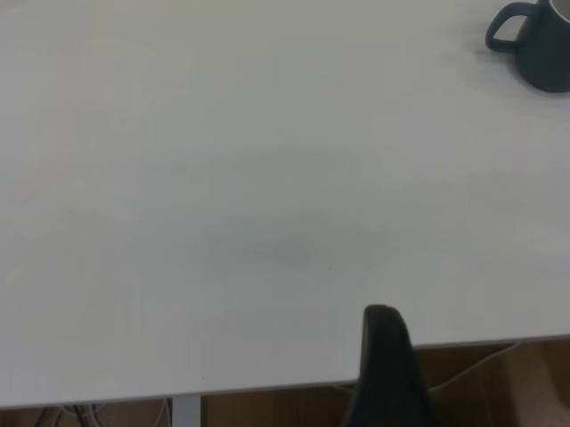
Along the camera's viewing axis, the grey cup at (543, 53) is 20.1 inches out.
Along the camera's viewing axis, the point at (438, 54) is 22.9 inches out.
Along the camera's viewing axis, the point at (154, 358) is 18.0 inches out.
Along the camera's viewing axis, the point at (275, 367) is 17.8 inches out.
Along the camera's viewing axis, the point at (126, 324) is 18.4 inches out.
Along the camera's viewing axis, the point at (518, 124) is 21.5 inches out.
